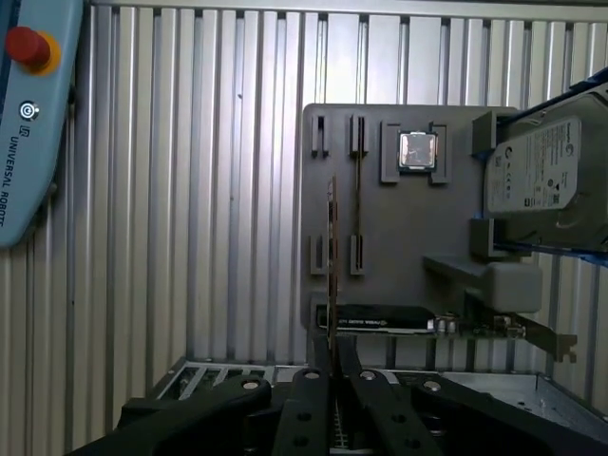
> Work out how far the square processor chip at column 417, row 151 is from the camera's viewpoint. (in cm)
Approximately 34.0 centimeters.
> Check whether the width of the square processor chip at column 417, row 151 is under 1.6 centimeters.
No.
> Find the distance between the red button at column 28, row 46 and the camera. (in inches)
Approximately 11.6 inches.
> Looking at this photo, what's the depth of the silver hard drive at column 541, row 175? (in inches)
Approximately 10.5 inches.
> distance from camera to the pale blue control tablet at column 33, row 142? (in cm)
Approximately 31.8 centimeters.
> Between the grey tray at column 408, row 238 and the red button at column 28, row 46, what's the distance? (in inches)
Approximately 14.1 inches.
